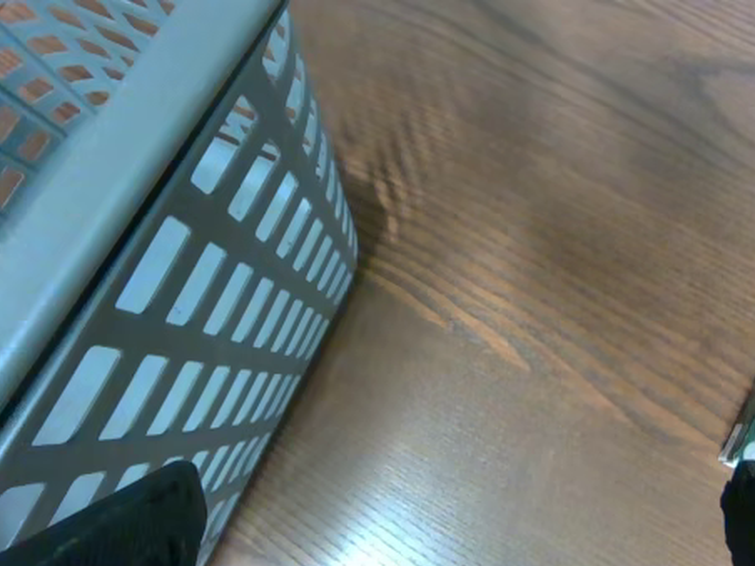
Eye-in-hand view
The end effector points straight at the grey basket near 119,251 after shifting 3 inches to the left and 1 inch up.
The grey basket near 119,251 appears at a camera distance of 4 inches.
